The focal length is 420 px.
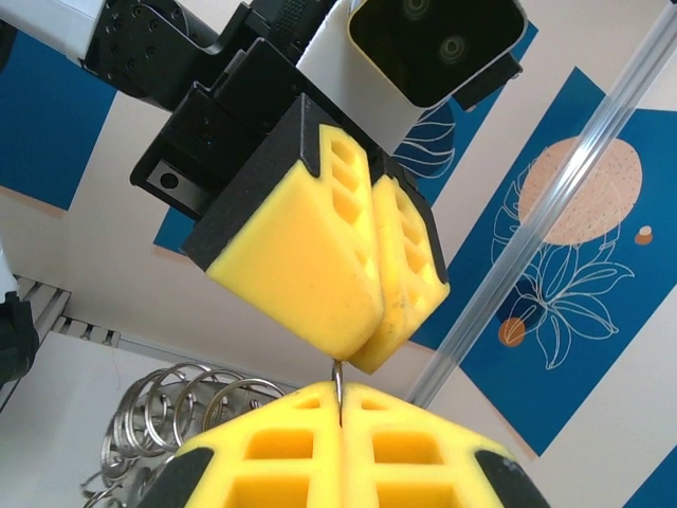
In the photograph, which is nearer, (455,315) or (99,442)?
(99,442)

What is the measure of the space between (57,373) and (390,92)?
1.768ft

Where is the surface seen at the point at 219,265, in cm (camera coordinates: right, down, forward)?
(-2.5, 0.2, 8.8)

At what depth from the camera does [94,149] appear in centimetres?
57.4

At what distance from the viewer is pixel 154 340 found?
0.715 m

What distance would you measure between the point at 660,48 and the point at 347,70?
0.893 m

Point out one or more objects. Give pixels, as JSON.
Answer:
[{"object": "thin silvery wire keyring", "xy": [339, 386]}]

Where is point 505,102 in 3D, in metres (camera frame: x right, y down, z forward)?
(0.300, -0.271, 0.736)

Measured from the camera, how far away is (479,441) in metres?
0.066

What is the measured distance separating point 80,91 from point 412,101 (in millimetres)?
562

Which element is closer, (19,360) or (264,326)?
(19,360)

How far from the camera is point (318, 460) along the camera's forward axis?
0.201 ft

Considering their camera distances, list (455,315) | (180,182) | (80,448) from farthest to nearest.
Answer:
(455,315), (80,448), (180,182)

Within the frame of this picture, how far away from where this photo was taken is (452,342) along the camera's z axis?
2.981 ft

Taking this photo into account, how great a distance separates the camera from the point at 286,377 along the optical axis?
82.9cm

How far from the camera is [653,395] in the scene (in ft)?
1.935

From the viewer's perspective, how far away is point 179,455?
62 millimetres

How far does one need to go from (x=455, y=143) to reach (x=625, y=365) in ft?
1.471
